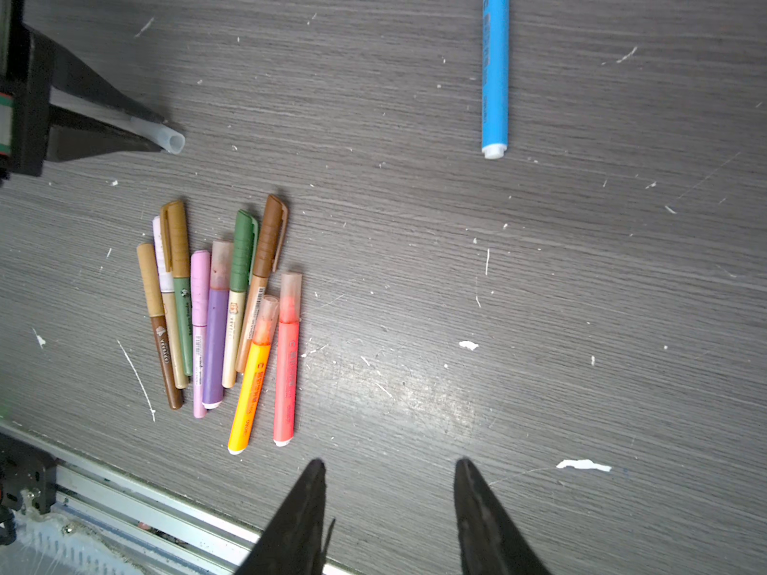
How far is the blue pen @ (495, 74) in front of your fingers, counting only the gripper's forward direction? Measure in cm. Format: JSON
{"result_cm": 17}

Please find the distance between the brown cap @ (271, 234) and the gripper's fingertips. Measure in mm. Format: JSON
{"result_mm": 199}

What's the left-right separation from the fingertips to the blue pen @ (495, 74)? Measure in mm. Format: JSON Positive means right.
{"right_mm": 57}

